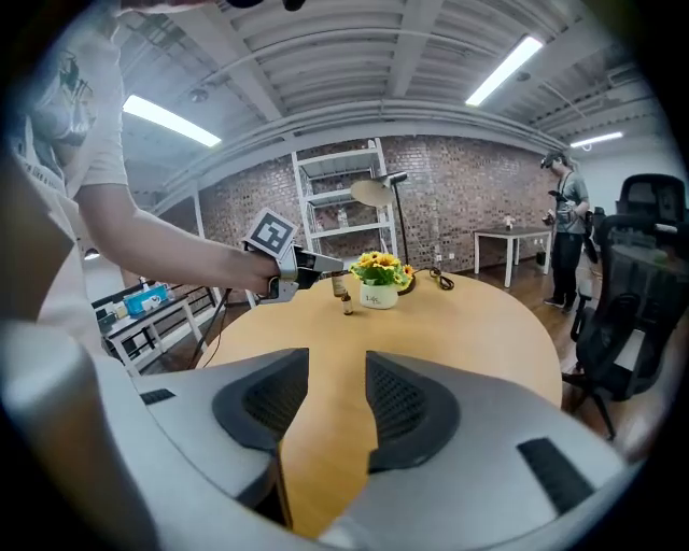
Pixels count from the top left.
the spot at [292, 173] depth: 7ft
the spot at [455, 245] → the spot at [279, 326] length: 9ft
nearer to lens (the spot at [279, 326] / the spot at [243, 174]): The spot at [279, 326]
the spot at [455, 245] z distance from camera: 8ft
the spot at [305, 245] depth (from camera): 8ft
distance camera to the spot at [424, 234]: 8ft
